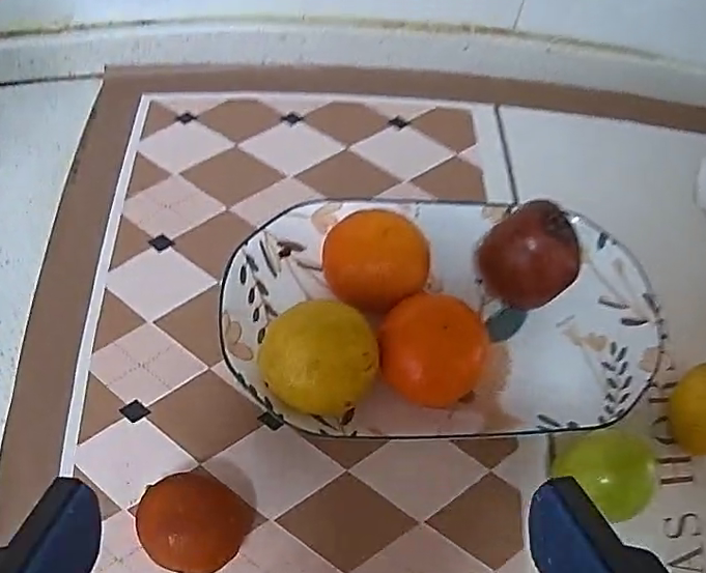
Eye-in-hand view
3D dist pixel (x=681, y=23) to pixel (x=682, y=259)	0.21 meters
proximity winner pixel (x=458, y=95) vs pixel (x=379, y=493)	Pixel (x=379, y=493)
pixel (x=396, y=267) depth value	0.36 meters
pixel (x=175, y=151) depth estimate	0.46 meters
